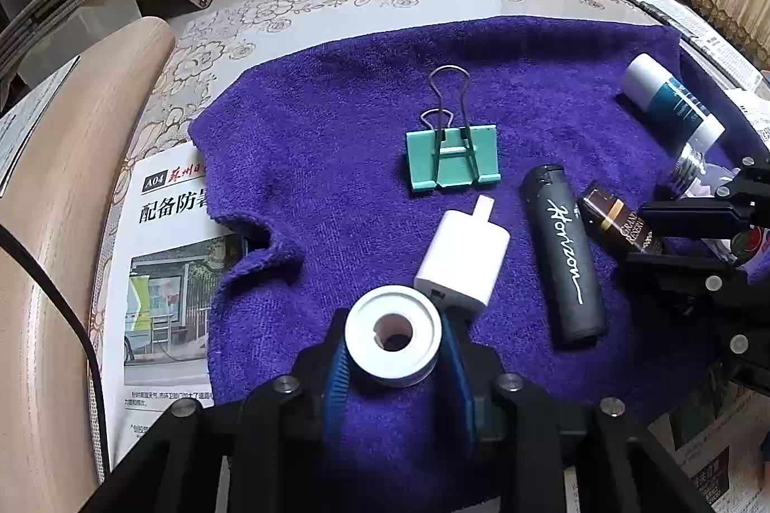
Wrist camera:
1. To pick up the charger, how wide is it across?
2.5 cm
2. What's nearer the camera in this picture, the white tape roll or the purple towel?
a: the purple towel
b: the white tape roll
b
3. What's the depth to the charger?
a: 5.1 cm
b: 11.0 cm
b
